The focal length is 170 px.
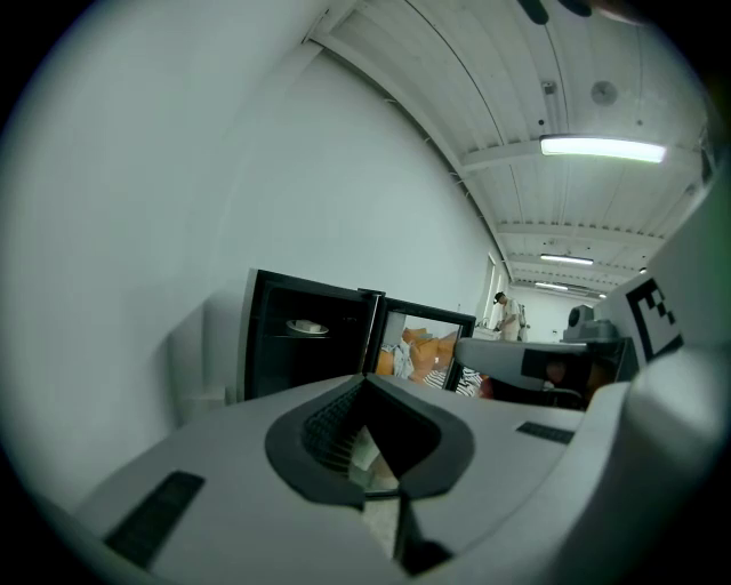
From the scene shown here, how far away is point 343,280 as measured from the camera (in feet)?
3.551

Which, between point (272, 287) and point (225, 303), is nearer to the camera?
point (272, 287)

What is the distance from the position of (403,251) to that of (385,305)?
0.953m

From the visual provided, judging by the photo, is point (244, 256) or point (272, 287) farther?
point (244, 256)

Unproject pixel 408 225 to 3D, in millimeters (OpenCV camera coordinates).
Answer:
(378, -558, 1381)

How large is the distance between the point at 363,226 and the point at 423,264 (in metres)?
0.746

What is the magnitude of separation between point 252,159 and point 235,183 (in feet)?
0.508

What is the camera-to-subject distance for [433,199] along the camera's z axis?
1.564m

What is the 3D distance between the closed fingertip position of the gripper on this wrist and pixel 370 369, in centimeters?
49.1

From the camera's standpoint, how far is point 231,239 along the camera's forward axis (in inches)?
26.22

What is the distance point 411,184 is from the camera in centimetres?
134.7

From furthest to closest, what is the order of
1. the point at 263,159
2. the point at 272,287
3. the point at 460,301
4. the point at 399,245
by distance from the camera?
the point at 460,301 > the point at 399,245 > the point at 263,159 > the point at 272,287

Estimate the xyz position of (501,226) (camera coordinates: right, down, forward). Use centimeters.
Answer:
(255.7, -119.9, 257.9)

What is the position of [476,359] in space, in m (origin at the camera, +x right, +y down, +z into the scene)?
(0.089, 0.054, 0.117)

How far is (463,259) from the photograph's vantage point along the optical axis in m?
2.134

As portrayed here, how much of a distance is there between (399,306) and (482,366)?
1.497 feet

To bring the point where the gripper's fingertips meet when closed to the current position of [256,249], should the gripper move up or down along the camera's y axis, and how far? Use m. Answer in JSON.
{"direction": "up", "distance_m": 0.257}

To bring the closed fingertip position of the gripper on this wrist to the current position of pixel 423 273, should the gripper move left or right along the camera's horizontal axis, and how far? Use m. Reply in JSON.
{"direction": "right", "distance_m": 0.559}

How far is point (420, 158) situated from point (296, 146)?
1.231 metres

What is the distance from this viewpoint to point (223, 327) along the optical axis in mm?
691

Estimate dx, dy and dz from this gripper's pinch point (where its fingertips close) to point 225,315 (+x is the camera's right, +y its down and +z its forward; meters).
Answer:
(-0.668, 0.064, 0.584)

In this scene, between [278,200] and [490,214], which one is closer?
[278,200]

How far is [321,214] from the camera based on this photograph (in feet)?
3.034

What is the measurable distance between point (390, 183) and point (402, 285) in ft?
2.714

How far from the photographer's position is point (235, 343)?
0.735 metres

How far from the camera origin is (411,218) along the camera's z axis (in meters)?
1.394

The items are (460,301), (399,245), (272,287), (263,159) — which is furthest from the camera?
(460,301)
